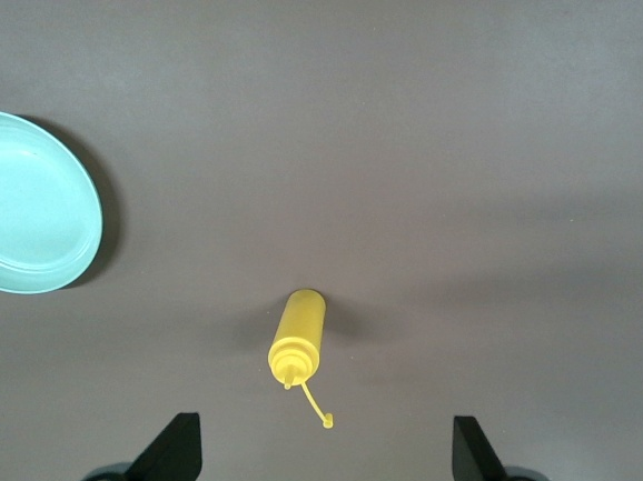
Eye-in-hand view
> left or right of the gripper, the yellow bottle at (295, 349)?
left
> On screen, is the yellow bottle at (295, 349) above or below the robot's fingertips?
above
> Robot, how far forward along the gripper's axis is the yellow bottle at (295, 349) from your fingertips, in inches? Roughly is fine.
9 inches
